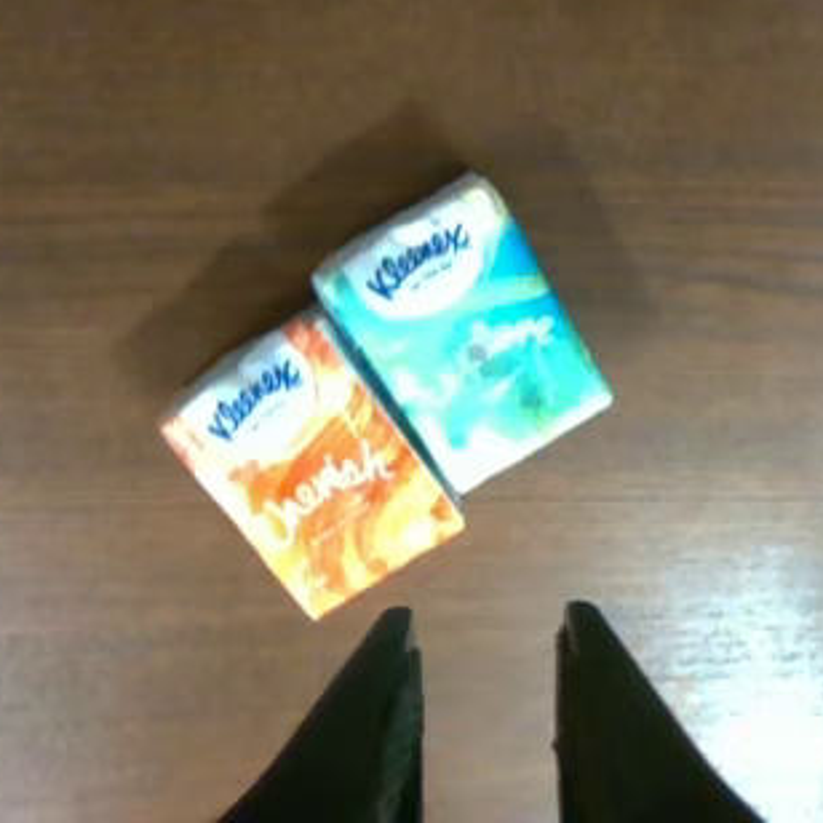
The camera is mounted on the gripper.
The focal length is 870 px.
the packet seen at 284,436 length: 3 in
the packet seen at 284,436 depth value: 9 in
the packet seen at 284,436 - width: 2 in
